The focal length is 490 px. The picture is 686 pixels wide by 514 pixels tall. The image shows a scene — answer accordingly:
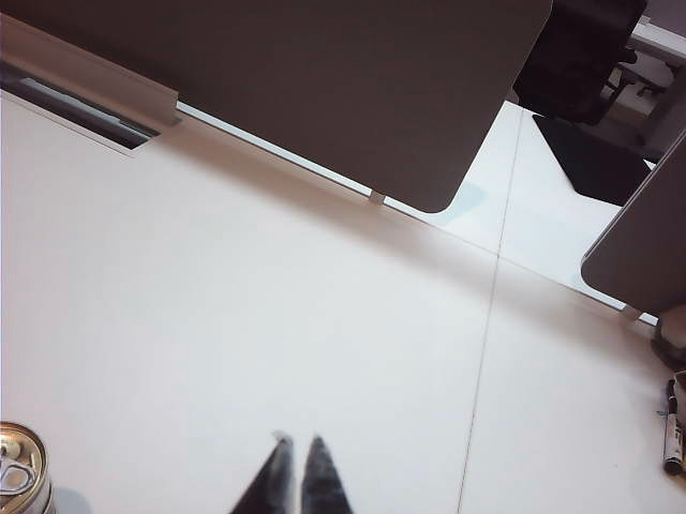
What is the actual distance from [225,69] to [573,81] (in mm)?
2573

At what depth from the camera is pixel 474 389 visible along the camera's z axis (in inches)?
20.59

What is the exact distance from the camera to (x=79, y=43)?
0.740 metres

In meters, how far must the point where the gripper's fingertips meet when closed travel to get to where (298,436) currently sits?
0.351

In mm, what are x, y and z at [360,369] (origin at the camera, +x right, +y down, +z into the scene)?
(12, 117, 497)

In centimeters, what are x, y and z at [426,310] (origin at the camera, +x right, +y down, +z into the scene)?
(9.4, 6.7, 59.3)

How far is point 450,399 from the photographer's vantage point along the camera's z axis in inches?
19.77

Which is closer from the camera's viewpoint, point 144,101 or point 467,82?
point 467,82

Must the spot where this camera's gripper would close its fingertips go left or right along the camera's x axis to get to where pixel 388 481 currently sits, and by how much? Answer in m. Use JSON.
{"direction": "right", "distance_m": 0.042}

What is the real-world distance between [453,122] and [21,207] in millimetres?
509

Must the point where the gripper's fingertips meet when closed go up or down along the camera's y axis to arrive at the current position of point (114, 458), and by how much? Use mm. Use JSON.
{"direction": "down", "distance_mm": 115}

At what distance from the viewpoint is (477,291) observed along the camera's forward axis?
2.139 ft

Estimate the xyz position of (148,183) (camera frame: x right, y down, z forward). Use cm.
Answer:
(-25.3, -9.1, 61.7)

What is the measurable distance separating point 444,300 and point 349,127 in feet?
0.882

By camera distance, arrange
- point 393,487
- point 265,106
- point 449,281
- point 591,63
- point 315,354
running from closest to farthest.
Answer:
point 393,487 → point 315,354 → point 449,281 → point 265,106 → point 591,63

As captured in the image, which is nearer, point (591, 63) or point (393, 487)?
point (393, 487)

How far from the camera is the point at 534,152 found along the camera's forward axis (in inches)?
43.01

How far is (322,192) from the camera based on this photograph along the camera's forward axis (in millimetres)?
722

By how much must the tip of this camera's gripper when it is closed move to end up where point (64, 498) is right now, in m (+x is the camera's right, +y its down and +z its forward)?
(-0.188, 0.131, 0.242)

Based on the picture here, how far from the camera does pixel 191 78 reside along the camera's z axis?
2.340ft

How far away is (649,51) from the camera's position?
270.6cm

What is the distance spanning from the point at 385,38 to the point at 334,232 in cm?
24.9

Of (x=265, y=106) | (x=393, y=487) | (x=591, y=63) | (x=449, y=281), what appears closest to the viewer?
(x=393, y=487)

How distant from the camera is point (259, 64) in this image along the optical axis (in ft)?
2.177

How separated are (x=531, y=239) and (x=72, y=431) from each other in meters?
0.682

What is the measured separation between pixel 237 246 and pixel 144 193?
0.453 ft

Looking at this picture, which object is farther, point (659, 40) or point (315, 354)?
point (659, 40)
